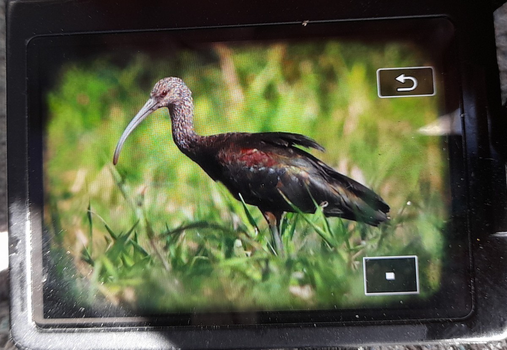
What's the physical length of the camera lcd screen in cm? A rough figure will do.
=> 7 cm
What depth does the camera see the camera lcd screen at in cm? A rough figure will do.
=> 7 cm
